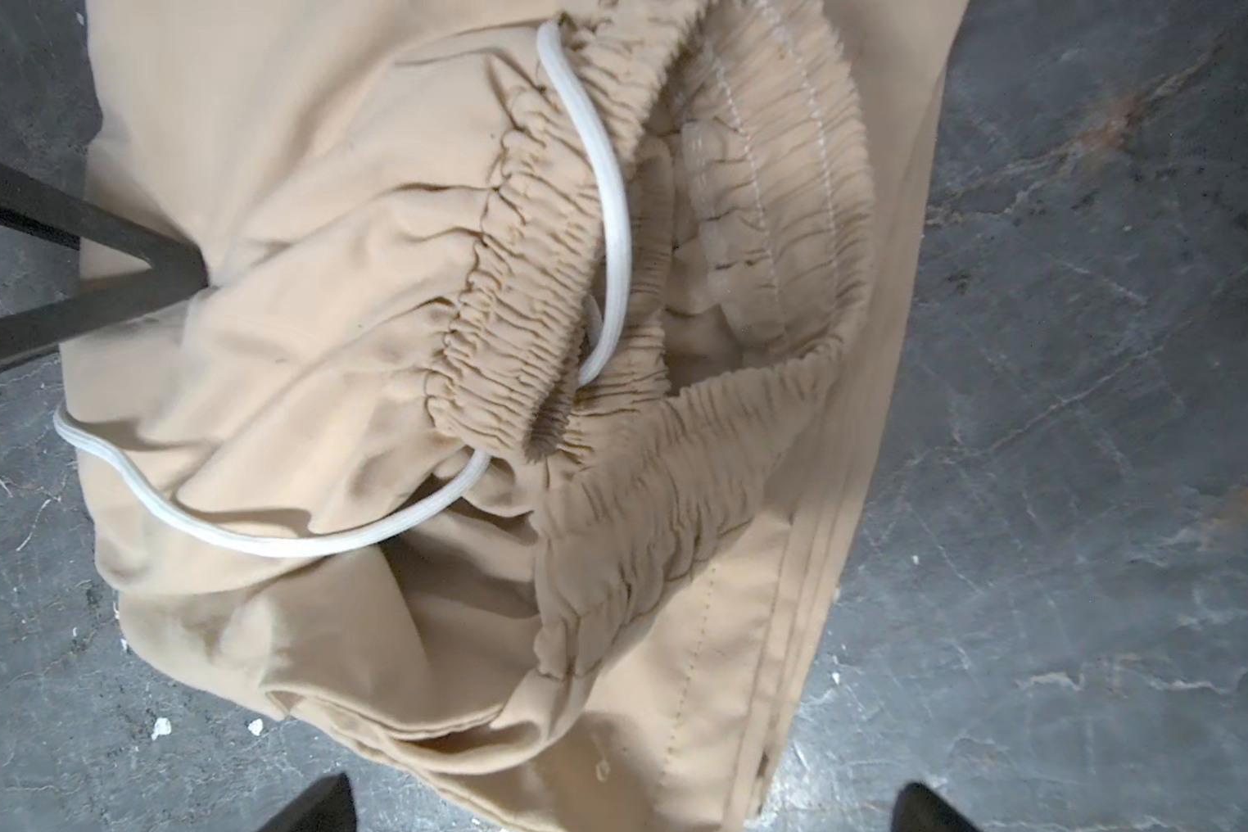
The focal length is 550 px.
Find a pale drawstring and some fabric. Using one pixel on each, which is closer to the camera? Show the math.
Pale drawstring: pixel (305, 547), depth ≈ 16.9 cm
Fabric: pixel (436, 291), depth ≈ 14.3 cm
Compare the depths: 14.3 < 16.9
Closer: fabric
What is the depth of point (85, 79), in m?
0.235
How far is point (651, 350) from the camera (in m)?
0.143
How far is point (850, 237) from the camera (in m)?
0.138
